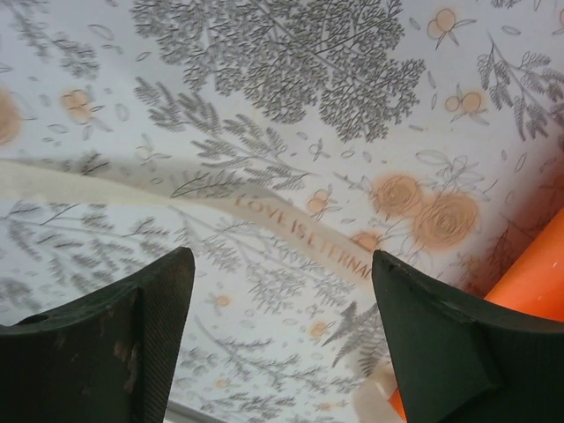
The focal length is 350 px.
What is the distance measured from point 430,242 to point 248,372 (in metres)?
0.18

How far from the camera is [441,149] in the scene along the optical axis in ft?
0.68

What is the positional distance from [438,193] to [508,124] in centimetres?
5.5

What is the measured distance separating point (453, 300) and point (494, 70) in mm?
162

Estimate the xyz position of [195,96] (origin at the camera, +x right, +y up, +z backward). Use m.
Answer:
(-0.045, 0.062, -0.185)

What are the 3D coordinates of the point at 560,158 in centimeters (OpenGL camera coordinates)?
(17.8, 3.4, -21.6)

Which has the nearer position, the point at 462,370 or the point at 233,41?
the point at 462,370

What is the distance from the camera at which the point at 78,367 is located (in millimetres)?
67

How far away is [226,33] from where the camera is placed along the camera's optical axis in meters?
0.17

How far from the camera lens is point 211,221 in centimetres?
21.9

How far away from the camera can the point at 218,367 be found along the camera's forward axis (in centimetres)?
27.9

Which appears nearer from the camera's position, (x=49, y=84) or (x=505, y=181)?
(x=49, y=84)

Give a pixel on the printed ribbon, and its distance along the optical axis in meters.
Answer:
(265, 205), 0.217 meters

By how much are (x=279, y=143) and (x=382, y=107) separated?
6.2 cm

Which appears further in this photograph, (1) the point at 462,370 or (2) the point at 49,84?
(2) the point at 49,84

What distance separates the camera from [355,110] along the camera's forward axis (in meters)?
0.19

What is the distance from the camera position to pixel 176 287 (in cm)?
12.6

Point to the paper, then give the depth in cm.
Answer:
(304, 236), 22.9 cm

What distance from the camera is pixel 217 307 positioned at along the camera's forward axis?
0.25 meters
